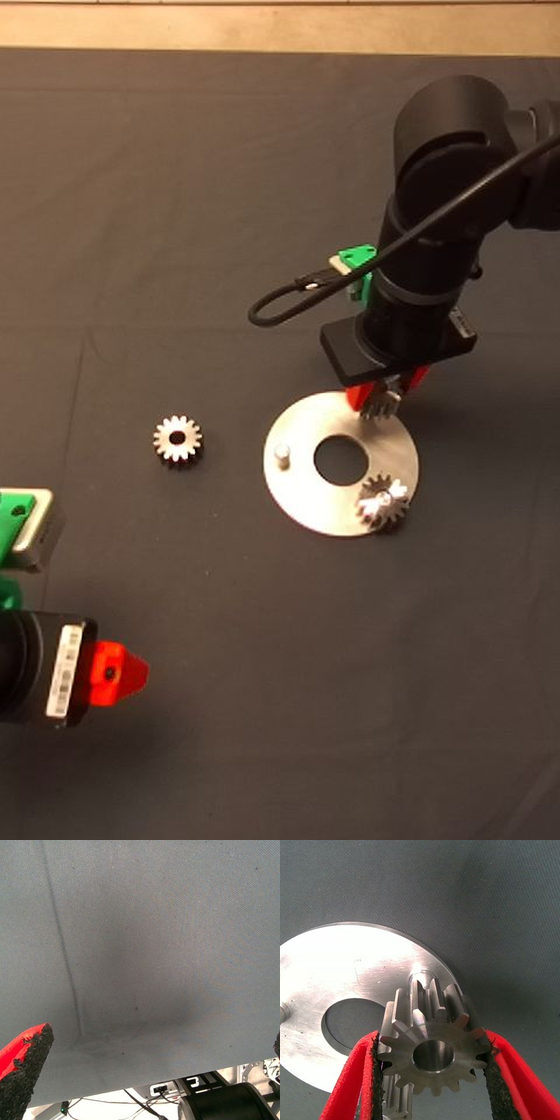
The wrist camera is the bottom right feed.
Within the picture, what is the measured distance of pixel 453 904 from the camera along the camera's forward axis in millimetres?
115

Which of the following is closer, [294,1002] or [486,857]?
[486,857]

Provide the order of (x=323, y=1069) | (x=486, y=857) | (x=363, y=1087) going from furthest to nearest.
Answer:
(x=323, y=1069)
(x=486, y=857)
(x=363, y=1087)

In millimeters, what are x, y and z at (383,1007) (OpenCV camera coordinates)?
(-23, 17, 140)

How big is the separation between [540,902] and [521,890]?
1.3 cm

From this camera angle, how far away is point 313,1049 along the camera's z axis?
0.481 feet

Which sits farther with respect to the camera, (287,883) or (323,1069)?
(323,1069)

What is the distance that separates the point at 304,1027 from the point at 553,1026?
16.3cm

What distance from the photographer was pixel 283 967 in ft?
0.391

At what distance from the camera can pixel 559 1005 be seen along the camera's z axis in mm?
145

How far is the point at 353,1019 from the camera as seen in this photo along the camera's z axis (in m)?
0.145

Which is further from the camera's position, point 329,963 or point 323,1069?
point 323,1069

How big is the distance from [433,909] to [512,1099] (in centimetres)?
8.9

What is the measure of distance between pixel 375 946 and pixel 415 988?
0.128 ft

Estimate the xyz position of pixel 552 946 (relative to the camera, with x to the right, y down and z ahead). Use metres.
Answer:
(0.073, -0.019, 0.127)

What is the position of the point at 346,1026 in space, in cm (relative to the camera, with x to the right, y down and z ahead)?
(-4.9, 3.1, 14.7)

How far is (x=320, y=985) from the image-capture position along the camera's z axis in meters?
0.125

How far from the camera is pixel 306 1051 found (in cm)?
14.7

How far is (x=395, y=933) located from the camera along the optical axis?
11.6 centimetres

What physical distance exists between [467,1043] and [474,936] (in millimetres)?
64

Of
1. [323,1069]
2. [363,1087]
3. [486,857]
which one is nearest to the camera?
[363,1087]

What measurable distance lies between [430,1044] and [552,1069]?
5.22 inches

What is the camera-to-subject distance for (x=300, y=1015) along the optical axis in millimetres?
133
